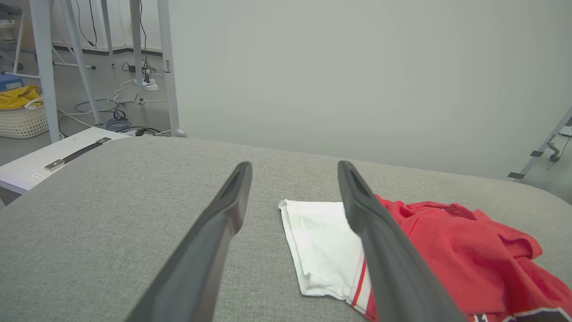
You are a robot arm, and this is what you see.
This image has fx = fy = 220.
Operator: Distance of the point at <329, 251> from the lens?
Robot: 25.1 cm
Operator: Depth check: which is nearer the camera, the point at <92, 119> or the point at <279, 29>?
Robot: The point at <279, 29>
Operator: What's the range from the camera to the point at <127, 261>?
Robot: 21.5 cm
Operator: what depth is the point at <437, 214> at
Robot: 24.1 cm
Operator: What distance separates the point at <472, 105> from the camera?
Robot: 61.8 cm
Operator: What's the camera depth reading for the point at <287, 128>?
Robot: 68.6 cm
